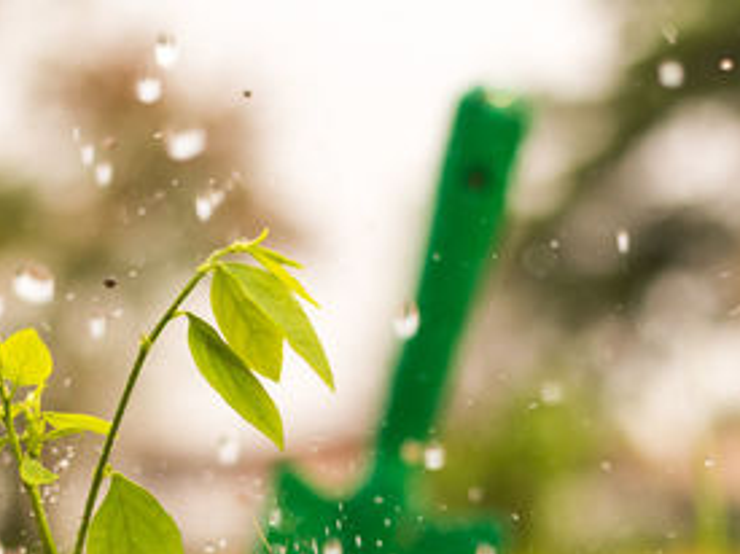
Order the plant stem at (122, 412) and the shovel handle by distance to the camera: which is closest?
plant stem

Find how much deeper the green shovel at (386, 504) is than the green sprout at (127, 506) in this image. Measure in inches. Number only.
6.1

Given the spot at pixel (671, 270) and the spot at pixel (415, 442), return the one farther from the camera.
spot at pixel (671, 270)

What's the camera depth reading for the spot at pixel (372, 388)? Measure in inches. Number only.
22.2

